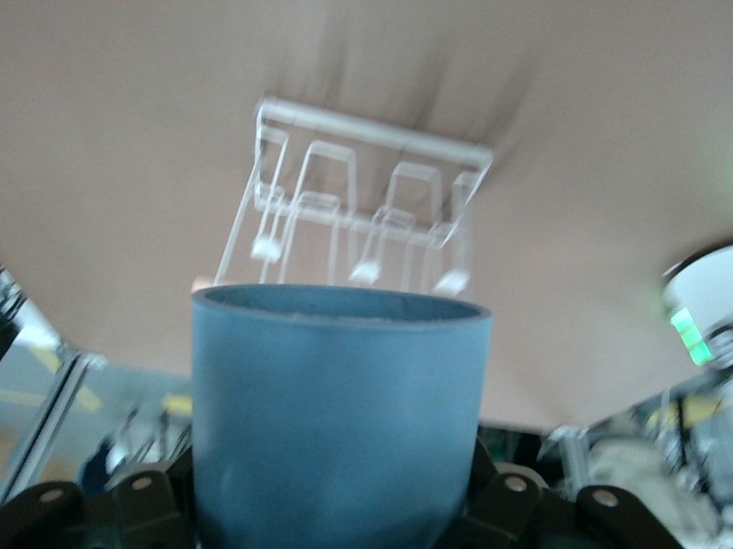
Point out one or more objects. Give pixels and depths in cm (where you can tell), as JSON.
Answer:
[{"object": "cup", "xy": [340, 418], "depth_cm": 9.0}, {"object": "white wire rack", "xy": [361, 206]}]

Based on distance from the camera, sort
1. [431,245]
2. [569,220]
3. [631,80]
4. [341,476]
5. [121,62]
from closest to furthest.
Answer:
[341,476] < [631,80] < [121,62] < [569,220] < [431,245]

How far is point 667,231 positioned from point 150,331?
2.758ft

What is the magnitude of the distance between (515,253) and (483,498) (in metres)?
0.488

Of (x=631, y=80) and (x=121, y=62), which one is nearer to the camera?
(x=631, y=80)

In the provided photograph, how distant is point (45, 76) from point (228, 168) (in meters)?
0.180

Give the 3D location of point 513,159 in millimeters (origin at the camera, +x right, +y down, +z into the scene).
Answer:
(143, -120, 442)

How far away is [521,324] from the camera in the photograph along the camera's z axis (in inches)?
27.34

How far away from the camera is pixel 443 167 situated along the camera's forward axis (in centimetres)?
45.7

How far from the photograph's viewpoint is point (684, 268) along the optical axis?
0.547 metres

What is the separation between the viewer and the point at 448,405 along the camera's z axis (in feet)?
0.324

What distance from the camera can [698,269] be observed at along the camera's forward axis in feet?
1.718

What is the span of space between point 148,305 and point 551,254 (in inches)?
25.44

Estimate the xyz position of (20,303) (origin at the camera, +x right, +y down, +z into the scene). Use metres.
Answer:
(-0.657, 0.046, 0.826)

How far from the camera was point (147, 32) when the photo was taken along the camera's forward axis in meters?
0.370

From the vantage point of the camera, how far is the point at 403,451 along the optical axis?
95mm

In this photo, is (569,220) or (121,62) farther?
(569,220)

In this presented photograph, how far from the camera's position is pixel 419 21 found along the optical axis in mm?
344
